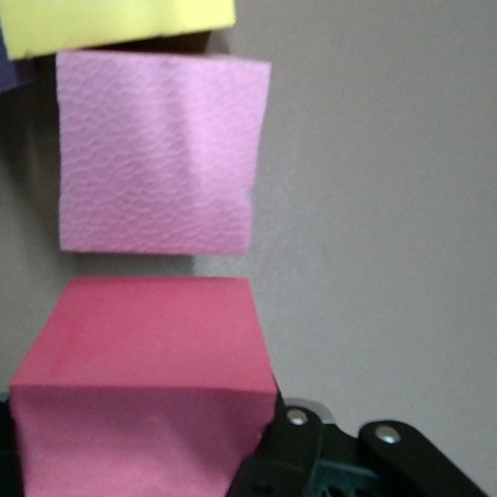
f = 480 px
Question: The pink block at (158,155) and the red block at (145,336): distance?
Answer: 5.1 cm.

